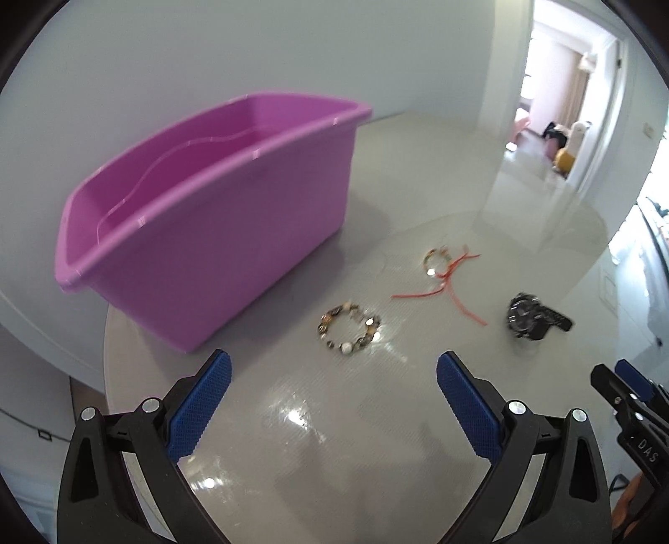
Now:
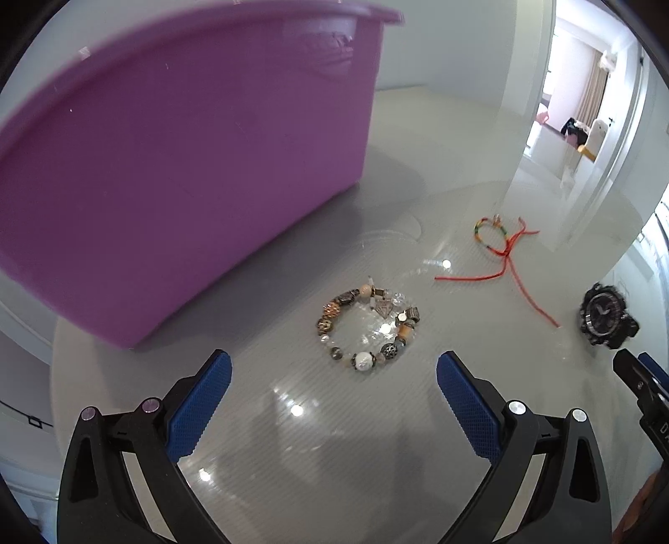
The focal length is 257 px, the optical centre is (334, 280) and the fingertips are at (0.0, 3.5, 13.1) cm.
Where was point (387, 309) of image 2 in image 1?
[360, 317]
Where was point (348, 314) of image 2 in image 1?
[336, 321]
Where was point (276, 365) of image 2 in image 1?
[286, 361]
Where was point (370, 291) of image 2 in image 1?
[349, 306]
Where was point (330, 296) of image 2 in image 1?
[325, 310]
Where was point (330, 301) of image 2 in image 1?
[326, 313]
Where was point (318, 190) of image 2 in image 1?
[314, 239]
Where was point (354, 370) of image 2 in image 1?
[340, 354]
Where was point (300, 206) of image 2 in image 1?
[302, 251]
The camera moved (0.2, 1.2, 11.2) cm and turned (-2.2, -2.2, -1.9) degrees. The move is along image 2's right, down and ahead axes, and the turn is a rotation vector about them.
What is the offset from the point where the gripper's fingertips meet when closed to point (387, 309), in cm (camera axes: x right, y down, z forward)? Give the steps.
Match in image 1: (360, 317)
Lens distortion: too large to triangulate
Depth by eye ~ 17.2 cm
Right of the camera = (x - centre x) * depth / focal length = (387 - 334) * 17.2 / 257 = 3.5 cm
Down from the camera = (y - centre y) * depth / focal length = (309 - 280) * 17.2 / 257 = 1.9 cm
From the fingertips = (right, down, depth) - fingertips = (3.5, 1.9, 17.2) - (0.0, 3.5, 13.1) = (3.5, -1.6, 4.1) cm
Between the fingers? no
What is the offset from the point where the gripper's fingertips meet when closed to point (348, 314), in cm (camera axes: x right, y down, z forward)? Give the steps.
Match in image 1: (336, 321)
Lens distortion: small
Without the rotation = (336, 321) rotated by (2.2, 2.2, 1.9) degrees = (345, 311)
Disparity in x = 345 - 348 = -3 px, too small to triangulate
Depth by eye ~ 17.5 cm
Right of the camera = (x - centre x) * depth / focal length = (348 - 334) * 17.5 / 257 = 1.0 cm
Down from the camera = (y - centre y) * depth / focal length = (314 - 280) * 17.5 / 257 = 2.3 cm
From the fingertips = (right, down, depth) - fingertips = (1.0, 2.3, 17.5) - (0.0, 3.5, 13.1) = (1.0, -1.2, 4.4) cm
Between the fingers? no
